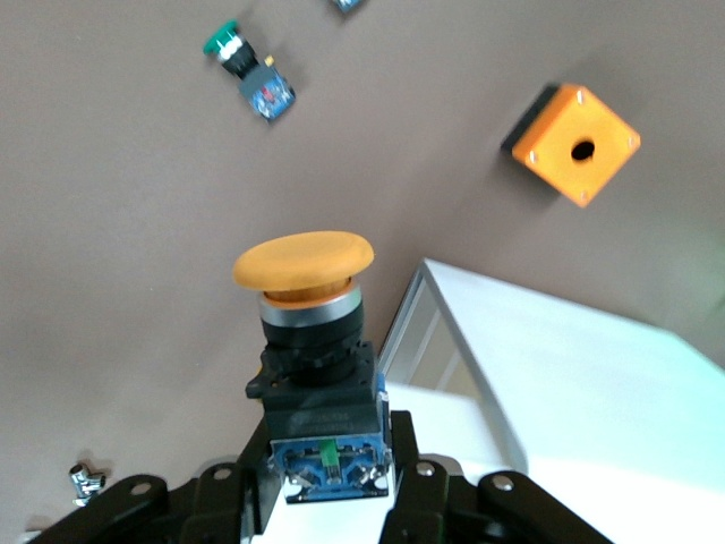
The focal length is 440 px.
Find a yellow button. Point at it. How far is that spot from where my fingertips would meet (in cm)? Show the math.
Where the fingertips would meet: pixel (336, 433), depth ≈ 16.4 cm
Yellow button: pixel (308, 260), depth ≈ 12.0 cm
Forward = object depth - fingertip depth = 12.0 - 16.4 = -4.4 cm
Right of the fingertips ≈ -0.5 cm
Down from the fingertips ≈ -6.3 cm
Total distance = √(forward² + right² + down²) = √((-4.4)² + (-0.5)² + (-6.3)²) = 7.7 cm
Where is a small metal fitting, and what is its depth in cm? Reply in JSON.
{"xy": [88, 484], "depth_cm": 59.8}
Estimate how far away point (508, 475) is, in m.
0.11
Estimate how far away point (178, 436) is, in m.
0.58
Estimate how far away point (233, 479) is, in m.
0.11
